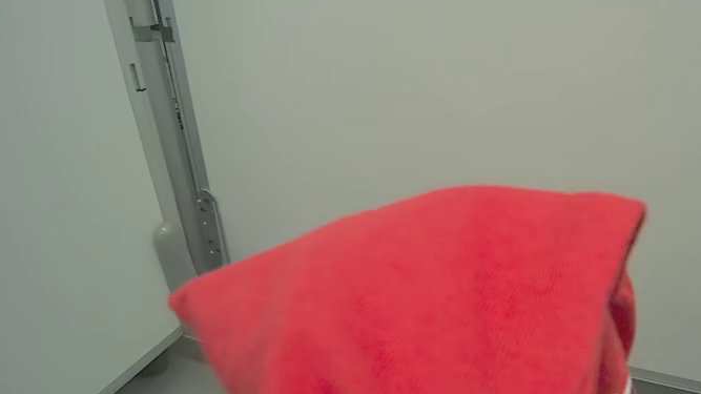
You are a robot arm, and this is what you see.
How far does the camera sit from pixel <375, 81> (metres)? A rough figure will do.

Looks like 0.65 m.

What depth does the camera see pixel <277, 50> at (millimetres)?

700 mm from the camera.

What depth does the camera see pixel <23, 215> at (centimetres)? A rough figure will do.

60 cm from the camera.

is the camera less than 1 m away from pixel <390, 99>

yes

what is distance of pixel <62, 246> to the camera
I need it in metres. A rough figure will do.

Approximately 0.64 m.

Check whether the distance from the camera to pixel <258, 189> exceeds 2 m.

no

